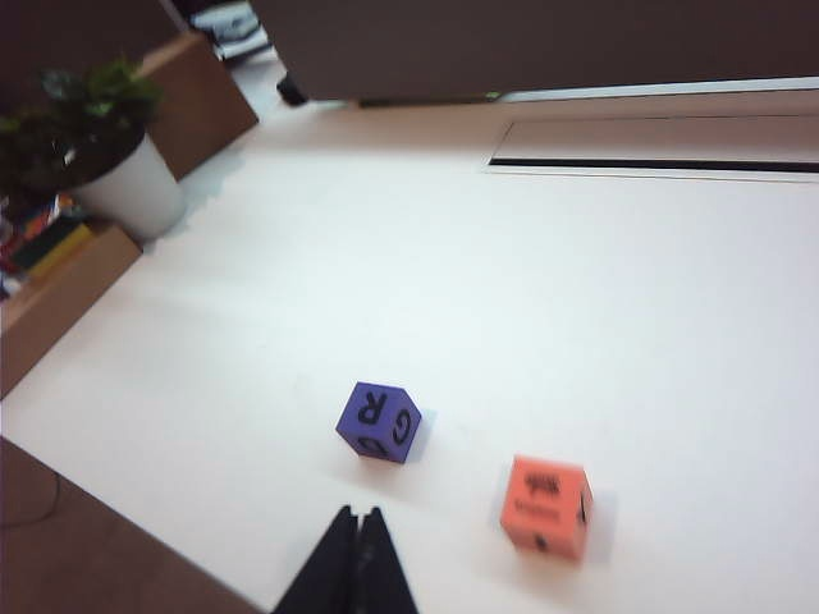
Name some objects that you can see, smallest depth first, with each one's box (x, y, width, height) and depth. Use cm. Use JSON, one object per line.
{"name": "orange cube", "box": [500, 455, 92, 105], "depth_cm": 40.4}
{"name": "purple cube", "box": [337, 382, 84, 81], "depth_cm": 49.5}
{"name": "brown wooden box", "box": [0, 224, 141, 173], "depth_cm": 82.2}
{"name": "green potted plant", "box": [0, 60, 184, 180], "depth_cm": 86.4}
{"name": "brown wooden box", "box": [141, 32, 117, 147], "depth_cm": 102.1}

